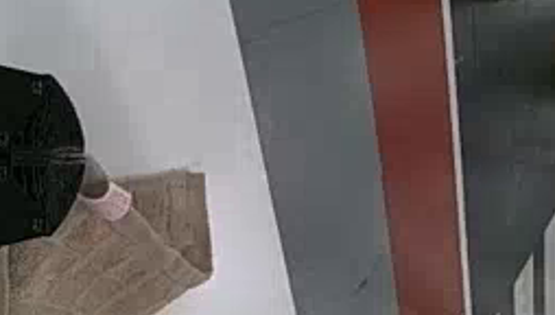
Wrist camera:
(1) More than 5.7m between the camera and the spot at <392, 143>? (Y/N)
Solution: N
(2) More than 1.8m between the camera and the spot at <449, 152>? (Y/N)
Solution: Y
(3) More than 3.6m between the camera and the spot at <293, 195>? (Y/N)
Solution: N
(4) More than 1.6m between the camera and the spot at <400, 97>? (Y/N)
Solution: Y
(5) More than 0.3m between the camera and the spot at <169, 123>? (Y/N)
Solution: Y
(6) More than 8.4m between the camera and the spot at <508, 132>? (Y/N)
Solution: N
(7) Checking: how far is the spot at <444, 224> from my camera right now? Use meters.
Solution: 2.92
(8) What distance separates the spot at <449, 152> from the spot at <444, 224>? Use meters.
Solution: 0.43
